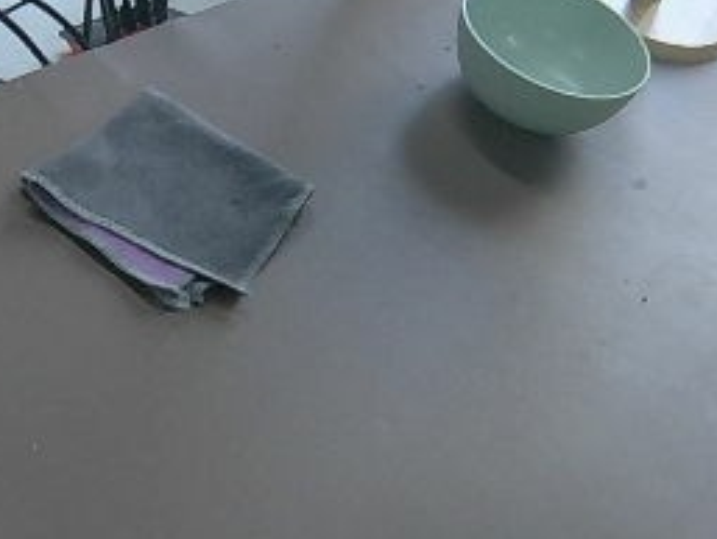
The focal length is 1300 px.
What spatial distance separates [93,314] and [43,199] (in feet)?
0.257

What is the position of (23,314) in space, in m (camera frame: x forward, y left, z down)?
(0.648, 0.168, 0.022)

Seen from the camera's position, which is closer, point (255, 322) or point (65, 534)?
point (65, 534)

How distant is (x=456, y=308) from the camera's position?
2.442ft

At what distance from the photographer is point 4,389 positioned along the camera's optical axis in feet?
2.005

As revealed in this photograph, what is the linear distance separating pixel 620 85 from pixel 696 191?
0.089 m

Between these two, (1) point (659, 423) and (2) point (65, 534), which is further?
(1) point (659, 423)

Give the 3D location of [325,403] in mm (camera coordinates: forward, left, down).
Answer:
(664, 17, 69)

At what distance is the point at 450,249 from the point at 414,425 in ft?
0.473

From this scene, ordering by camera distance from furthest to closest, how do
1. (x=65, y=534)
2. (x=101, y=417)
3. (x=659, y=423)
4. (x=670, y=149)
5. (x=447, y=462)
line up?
(x=670, y=149), (x=659, y=423), (x=447, y=462), (x=101, y=417), (x=65, y=534)

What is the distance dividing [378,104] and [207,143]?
0.142 metres

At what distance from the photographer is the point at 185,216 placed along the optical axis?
0.721 meters

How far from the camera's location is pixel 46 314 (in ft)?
2.140

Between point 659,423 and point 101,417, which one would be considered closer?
point 101,417

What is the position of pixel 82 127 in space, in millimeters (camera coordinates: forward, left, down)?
(759, 161, -83)

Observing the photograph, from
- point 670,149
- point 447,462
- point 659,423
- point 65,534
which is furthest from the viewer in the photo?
point 670,149

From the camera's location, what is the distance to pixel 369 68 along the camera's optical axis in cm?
88.8

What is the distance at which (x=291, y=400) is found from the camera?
2.164 ft

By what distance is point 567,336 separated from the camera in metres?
0.754

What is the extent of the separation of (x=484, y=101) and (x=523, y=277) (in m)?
0.146

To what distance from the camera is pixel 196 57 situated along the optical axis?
33.07 inches

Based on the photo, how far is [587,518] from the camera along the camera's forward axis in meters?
0.660

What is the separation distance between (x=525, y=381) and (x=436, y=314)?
63mm
